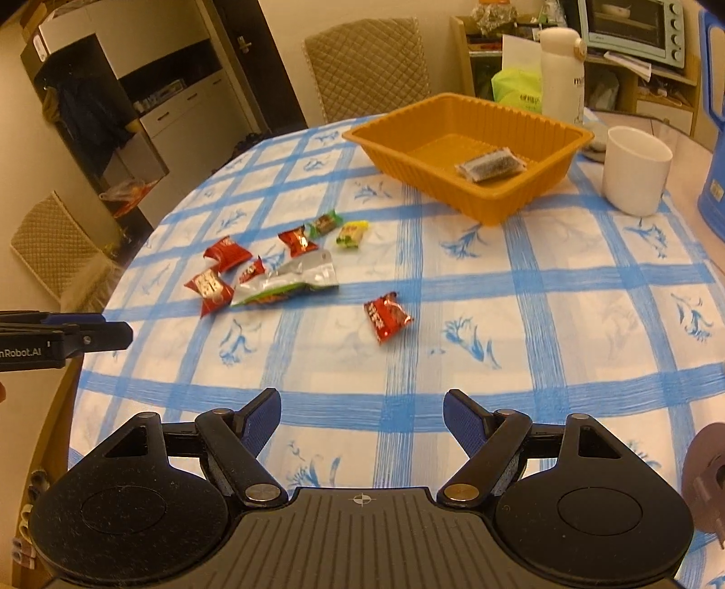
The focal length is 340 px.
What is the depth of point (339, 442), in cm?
23.4
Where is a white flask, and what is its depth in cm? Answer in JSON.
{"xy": [560, 107], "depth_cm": 36.2}
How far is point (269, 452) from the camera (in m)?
0.241
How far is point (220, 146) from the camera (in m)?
2.497
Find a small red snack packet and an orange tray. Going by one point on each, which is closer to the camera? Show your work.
Small red snack packet: at (389, 317), depth ≈ 27.5 cm
Orange tray: at (416, 144), depth ≈ 47.1 cm
Comparison: 27.5 < 47.1
Closer to the camera: small red snack packet
